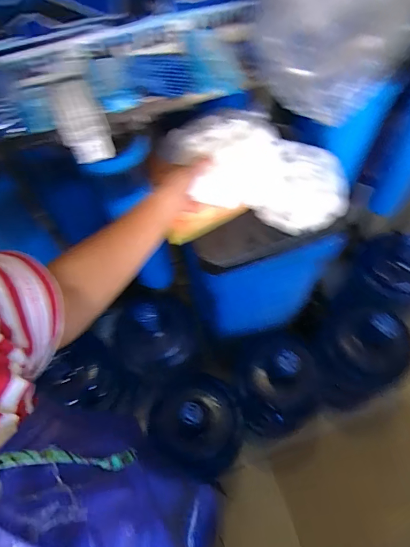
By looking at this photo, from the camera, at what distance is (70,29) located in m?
0.54

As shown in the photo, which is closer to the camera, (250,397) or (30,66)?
(30,66)

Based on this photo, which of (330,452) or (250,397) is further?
(330,452)

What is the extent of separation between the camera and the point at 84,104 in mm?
551

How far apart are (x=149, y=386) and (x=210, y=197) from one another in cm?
62.1

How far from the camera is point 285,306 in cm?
102.8

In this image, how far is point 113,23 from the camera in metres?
0.55

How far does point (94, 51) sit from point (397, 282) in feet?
3.31

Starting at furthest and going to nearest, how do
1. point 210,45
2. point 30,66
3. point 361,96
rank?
point 210,45, point 30,66, point 361,96

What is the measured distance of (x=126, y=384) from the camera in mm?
1056

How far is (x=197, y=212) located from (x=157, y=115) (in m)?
0.17

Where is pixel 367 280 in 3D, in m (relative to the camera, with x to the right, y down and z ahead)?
(0.517, 0.023, 1.187)

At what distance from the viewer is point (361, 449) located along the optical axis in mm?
1212

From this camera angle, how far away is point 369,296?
117.9 centimetres

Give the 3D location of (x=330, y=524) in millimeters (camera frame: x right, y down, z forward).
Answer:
(386, 773, 1147)

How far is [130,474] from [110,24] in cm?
59.2

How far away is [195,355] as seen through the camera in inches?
41.46

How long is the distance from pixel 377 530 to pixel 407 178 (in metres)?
1.04

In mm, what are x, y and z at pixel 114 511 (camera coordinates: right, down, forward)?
(-61, 162, 254)

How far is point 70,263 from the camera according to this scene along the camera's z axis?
0.44m

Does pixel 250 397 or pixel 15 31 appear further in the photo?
pixel 250 397

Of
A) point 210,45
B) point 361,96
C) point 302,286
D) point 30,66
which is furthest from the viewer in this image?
point 302,286

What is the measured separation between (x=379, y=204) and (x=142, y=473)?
3.543ft
